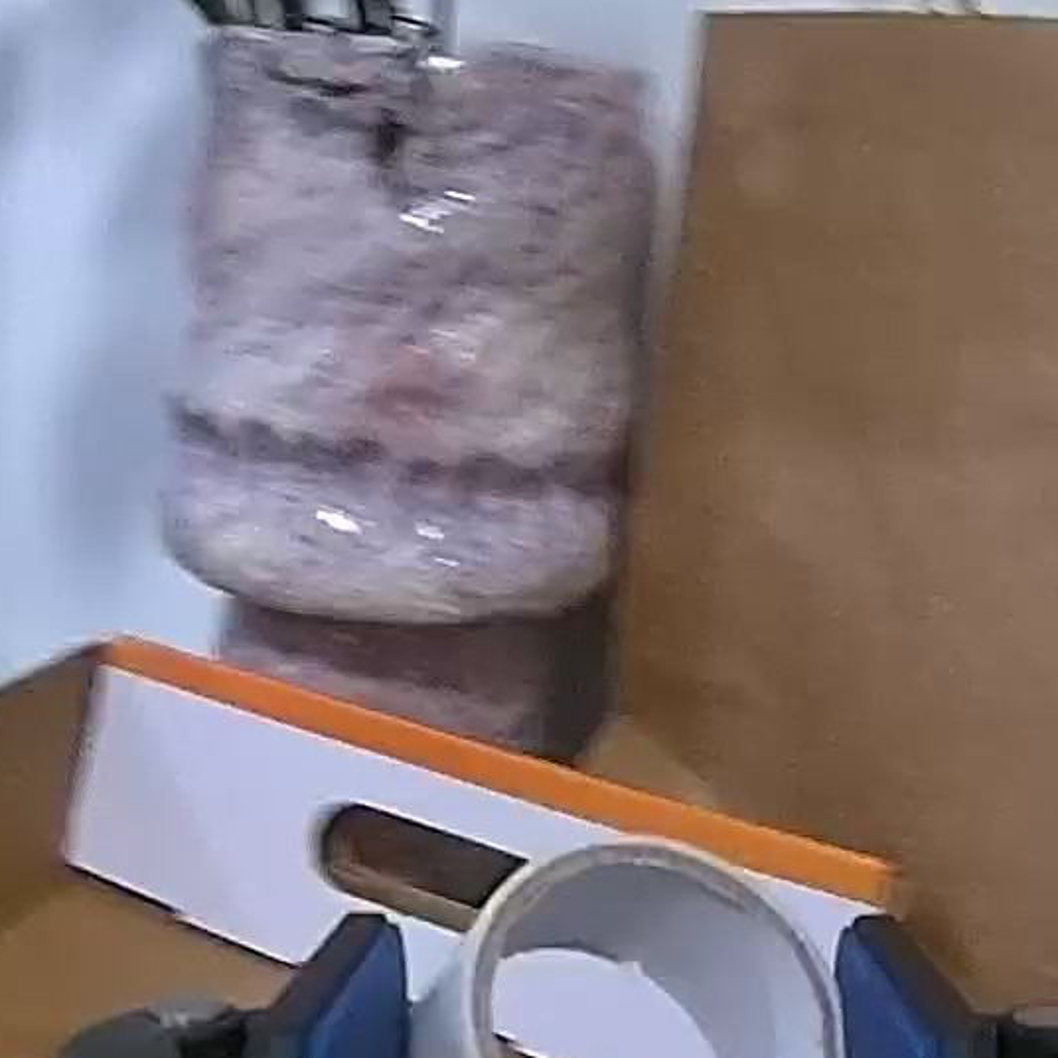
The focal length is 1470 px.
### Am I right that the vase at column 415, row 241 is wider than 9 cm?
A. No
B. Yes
B

